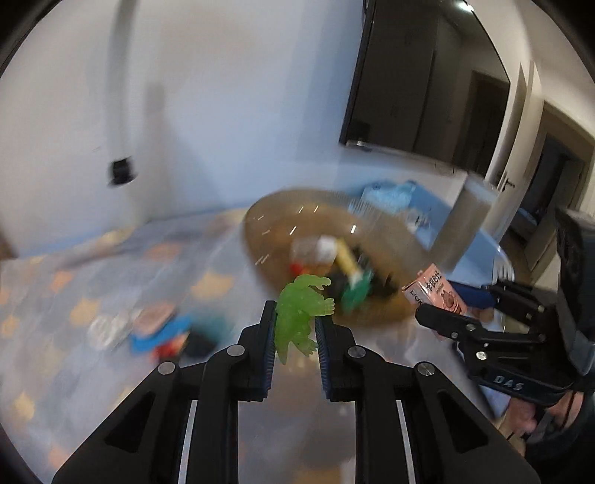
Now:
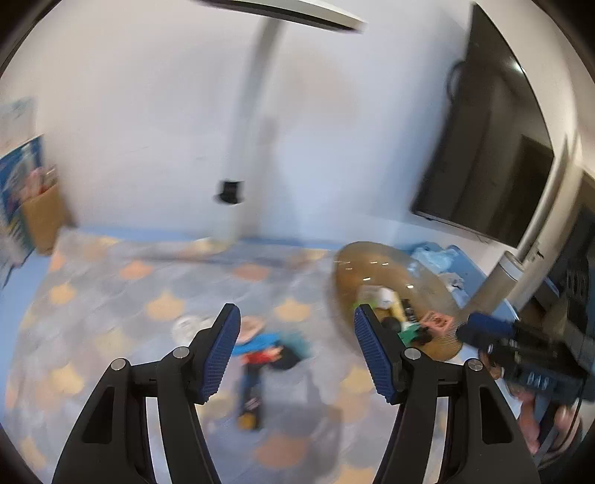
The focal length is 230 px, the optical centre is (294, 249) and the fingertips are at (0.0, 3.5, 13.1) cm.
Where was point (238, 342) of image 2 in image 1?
[147, 334]
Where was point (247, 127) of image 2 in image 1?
[121, 101]
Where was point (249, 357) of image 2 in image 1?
[159, 351]
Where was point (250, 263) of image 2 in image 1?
[162, 242]
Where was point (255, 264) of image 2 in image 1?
[167, 243]
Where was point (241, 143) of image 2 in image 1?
[116, 118]
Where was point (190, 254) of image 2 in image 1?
[100, 249]
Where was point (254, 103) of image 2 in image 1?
[125, 74]
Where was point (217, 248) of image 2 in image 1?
[123, 236]
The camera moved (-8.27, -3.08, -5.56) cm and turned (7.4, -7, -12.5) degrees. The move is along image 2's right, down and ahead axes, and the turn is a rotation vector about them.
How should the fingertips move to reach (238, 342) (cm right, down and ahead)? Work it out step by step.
Match in image 1: (147, 334)
Lens distortion: too large to triangulate
Depth ≈ 25.6 cm
Right of the camera ≈ -6.8 cm
Down from the camera ≈ 11.2 cm
From the fingertips = (right, down, depth) - fingertips = (-6.8, 11.2, 25.6) - (0.0, 3.5, 13.1) = (-6.8, 7.7, 12.5) cm
Would the fingertips close on that exact spot? no
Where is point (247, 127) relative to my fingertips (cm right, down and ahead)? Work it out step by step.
Match in image 1: (121, 101)
Lens distortion: too large to triangulate
Depth ≈ 26.7 cm
Right of the camera ≈ -6.2 cm
Down from the camera ≈ -16.0 cm
From the fingertips = (right, down, depth) - fingertips = (-6.2, -16.0, 26.7) - (0.0, 3.5, 13.1) = (-6.2, -19.5, 13.6) cm
Would the fingertips close on that exact spot? no
